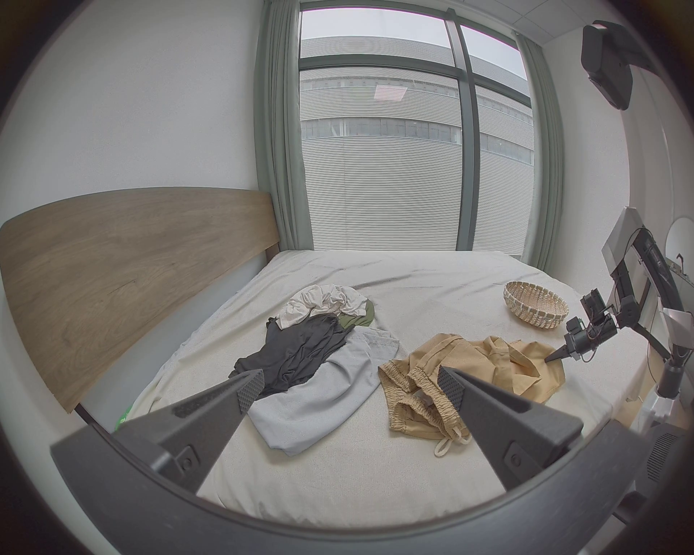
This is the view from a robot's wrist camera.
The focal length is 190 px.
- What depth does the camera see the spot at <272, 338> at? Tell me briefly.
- Estimated at 48.1cm.
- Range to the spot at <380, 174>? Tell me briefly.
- About 136.3cm.
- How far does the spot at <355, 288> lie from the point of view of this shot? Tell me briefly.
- The depth is 80.9cm.
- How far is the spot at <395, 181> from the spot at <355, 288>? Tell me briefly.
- I'd say 106.0cm.
